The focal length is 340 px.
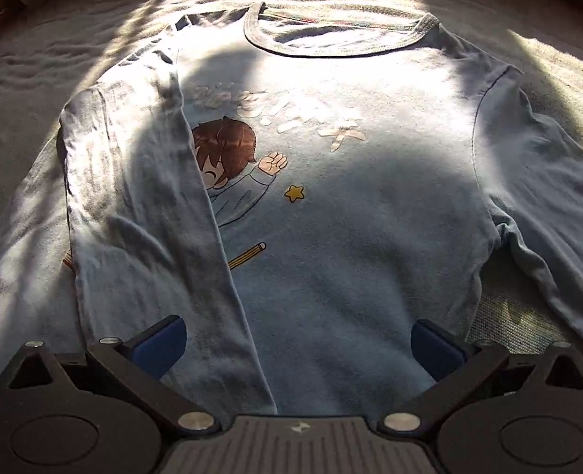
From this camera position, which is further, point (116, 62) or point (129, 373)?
point (116, 62)

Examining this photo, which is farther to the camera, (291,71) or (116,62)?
(116,62)

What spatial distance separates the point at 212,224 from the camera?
0.190 metres

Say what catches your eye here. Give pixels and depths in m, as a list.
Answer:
- light blue long-sleeved shirt (350, 218): 0.182 m

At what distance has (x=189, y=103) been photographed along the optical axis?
25.4 centimetres

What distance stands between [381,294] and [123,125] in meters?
0.237

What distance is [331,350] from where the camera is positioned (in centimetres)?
15.5

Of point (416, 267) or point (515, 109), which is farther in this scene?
point (515, 109)

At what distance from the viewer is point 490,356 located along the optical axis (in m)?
0.076

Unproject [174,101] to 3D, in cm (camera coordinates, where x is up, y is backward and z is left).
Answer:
(10.8, -25.3, 9.4)

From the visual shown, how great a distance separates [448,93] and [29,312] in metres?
0.340

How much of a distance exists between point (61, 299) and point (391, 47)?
31.3 cm

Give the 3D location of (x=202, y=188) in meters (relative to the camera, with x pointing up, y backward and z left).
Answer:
(0.028, -0.201, 0.052)

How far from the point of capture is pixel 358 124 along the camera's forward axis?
213 millimetres

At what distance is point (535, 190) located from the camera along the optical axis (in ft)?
0.593

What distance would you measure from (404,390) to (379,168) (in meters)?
0.122

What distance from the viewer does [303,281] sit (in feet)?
0.559

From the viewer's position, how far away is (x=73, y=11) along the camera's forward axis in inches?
20.88
